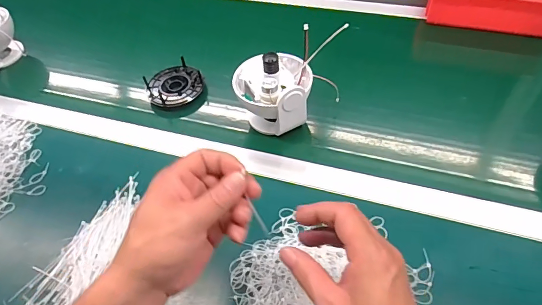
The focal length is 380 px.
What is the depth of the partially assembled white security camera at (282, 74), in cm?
59.1
